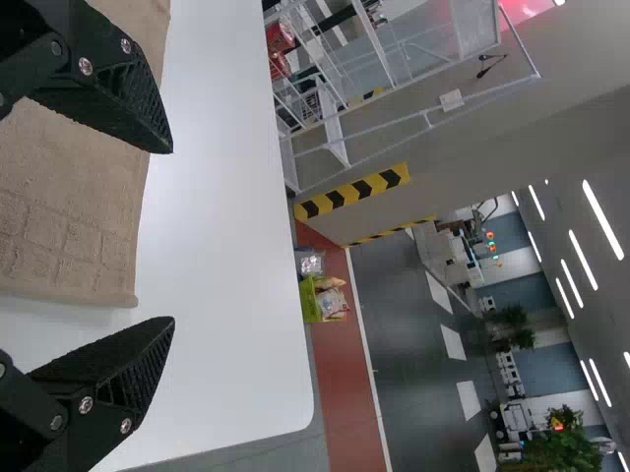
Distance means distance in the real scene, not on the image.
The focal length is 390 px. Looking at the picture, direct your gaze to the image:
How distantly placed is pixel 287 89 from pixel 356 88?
57.3cm

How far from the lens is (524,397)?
12.446 meters

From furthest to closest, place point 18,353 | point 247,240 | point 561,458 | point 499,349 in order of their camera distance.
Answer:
point 499,349
point 561,458
point 247,240
point 18,353

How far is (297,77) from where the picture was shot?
116.30 inches

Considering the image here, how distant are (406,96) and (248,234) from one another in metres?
2.260

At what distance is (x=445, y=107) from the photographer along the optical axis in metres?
2.282

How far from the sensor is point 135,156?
374 mm

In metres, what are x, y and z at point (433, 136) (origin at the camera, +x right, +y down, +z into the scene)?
(0.676, -0.580, 2.294)

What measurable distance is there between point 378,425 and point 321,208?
1.610 m

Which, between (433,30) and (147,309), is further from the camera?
(433,30)

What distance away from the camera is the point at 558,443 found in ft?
24.570

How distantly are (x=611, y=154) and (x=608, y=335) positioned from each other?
6875 millimetres

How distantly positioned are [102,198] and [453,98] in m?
2.345

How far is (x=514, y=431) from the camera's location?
7.883 meters

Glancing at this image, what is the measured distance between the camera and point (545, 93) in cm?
205.7

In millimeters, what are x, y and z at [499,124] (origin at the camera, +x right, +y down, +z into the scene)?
(993, -606, 2128)

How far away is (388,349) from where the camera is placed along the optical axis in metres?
3.513

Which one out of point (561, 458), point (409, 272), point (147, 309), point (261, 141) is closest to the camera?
point (147, 309)

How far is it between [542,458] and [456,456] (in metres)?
4.052

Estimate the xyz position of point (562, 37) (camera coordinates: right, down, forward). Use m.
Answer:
(1.334, -1.080, 2.109)

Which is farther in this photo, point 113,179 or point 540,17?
point 540,17

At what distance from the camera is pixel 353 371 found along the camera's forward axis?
2678 millimetres
